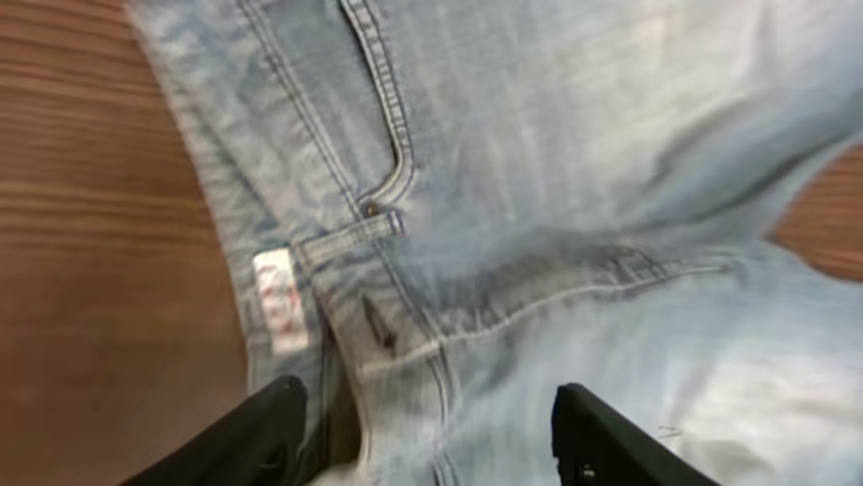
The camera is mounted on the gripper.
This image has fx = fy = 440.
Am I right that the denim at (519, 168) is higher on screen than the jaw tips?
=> yes
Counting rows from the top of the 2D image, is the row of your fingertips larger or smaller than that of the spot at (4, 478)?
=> smaller
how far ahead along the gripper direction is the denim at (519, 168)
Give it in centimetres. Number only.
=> 18.4
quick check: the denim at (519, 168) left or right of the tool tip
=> right
